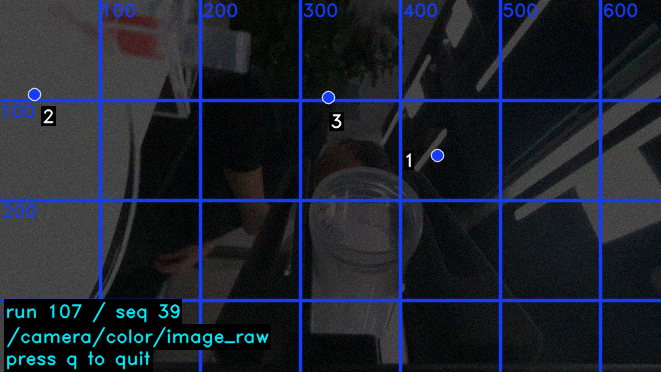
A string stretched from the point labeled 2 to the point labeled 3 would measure 3.13 m.
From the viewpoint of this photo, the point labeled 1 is 4.92 m away.
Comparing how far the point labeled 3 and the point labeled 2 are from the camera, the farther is the point labeled 3.
